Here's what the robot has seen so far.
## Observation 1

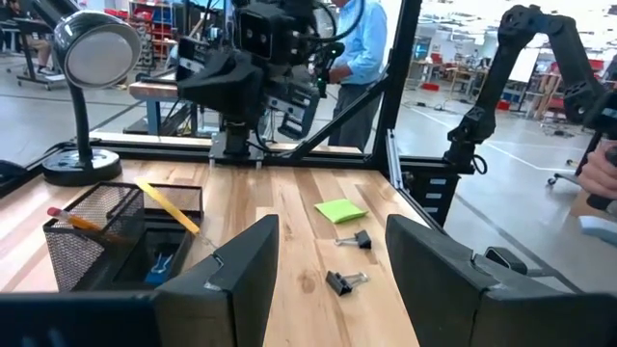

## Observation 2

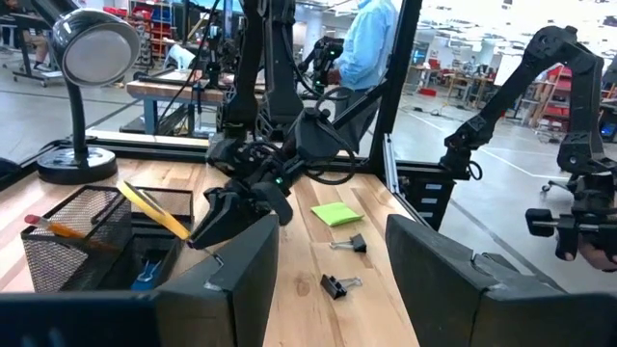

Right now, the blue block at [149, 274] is 14.0in from the gripper tips.
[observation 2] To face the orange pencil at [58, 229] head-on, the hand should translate 9.9in to the left and 3.7in down.
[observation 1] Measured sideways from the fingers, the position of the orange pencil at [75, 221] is 9.1in to the left.
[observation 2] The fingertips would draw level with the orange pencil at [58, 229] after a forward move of 6.4in.
